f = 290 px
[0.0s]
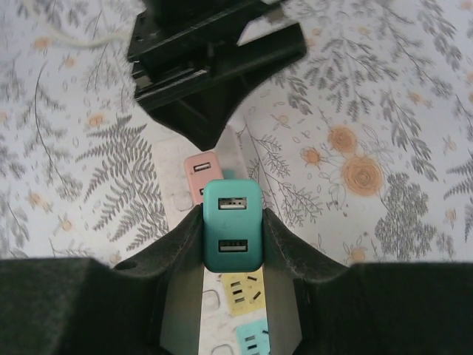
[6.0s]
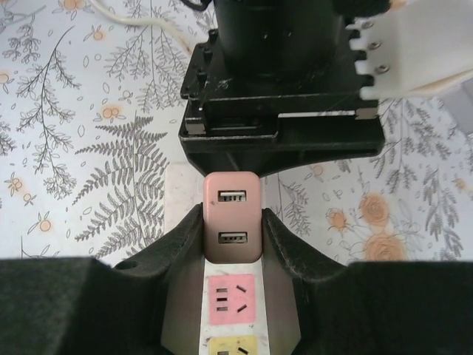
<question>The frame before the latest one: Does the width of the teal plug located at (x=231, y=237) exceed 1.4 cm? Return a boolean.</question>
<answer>true</answer>
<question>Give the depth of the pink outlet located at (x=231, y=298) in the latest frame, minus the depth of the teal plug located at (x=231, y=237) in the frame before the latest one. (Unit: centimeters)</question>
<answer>8.6 cm</answer>
